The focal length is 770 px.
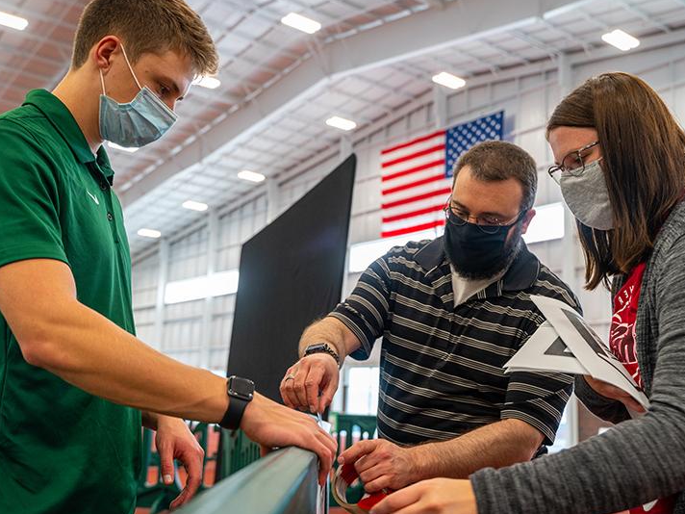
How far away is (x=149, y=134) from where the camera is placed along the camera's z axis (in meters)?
1.89

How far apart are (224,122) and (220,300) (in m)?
7.49

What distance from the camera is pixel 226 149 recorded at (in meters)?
20.6

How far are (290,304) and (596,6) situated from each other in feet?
39.2

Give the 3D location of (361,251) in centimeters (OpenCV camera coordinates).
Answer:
(49, -14, 2006)

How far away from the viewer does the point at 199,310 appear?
87.8 ft

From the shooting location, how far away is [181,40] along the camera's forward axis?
1685 mm

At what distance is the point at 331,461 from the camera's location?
123 cm

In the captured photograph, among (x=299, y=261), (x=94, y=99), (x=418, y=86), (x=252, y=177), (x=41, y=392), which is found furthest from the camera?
(x=252, y=177)

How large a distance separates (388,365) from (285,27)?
15.3 m

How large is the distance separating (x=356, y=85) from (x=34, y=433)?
59.8ft

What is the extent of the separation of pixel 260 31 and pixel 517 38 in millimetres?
5483

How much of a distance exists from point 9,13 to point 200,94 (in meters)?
5.05

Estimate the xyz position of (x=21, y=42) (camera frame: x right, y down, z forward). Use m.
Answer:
(-6.92, -4.62, 16.60)

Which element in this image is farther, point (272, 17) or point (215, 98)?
point (215, 98)

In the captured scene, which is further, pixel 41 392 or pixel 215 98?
pixel 215 98

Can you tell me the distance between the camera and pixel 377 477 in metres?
1.63

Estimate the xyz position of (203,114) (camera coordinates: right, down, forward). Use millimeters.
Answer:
(-3677, -3779, 20333)

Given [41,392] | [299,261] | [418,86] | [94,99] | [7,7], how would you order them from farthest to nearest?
[418,86] → [7,7] → [299,261] → [94,99] → [41,392]

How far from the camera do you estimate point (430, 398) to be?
83.1 inches

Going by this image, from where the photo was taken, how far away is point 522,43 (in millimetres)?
16407

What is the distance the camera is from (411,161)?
18.1 metres

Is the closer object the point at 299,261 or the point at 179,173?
the point at 299,261
